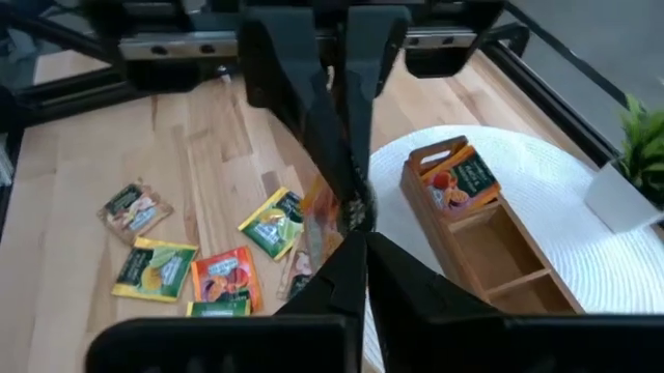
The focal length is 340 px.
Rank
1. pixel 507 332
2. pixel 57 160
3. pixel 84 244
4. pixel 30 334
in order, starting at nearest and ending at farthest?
1. pixel 507 332
2. pixel 30 334
3. pixel 84 244
4. pixel 57 160

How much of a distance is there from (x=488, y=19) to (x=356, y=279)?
159mm

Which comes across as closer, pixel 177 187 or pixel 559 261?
pixel 559 261

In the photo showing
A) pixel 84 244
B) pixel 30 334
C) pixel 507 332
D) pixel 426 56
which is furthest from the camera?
pixel 84 244

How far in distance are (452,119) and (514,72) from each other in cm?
14.3

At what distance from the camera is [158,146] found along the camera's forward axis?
18.75 inches

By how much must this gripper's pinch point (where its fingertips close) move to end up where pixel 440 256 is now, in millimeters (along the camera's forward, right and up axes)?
(246, 99, -54)

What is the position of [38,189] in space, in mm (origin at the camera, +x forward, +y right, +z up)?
(439, -396, -2)

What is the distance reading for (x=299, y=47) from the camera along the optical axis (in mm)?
135

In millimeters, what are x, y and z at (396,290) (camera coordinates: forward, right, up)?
(70, 12, -21)

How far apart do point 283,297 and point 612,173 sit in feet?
1.196

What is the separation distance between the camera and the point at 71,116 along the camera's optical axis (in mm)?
516

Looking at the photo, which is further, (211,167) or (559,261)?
(211,167)

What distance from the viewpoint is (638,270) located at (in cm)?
34.7

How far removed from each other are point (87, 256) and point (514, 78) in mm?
634

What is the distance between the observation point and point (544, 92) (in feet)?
1.598

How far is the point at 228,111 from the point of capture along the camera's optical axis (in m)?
0.511

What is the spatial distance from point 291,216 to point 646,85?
7.335 feet

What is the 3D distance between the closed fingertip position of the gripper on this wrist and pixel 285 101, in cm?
8.1

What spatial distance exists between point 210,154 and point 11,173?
0.271 m

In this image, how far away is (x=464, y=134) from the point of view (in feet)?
1.522

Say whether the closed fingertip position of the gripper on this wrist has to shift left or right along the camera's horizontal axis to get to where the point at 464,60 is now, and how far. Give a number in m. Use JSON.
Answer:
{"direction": "right", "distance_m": 0.063}

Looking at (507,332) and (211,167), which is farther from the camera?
(211,167)

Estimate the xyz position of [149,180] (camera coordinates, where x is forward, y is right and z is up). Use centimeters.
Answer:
(44.2, -24.9, 0.9)

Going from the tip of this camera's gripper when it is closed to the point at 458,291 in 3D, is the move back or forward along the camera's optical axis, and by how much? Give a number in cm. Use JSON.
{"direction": "back", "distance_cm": 4.3}

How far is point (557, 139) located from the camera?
1.490 feet

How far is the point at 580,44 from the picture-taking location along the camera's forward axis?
1976 millimetres
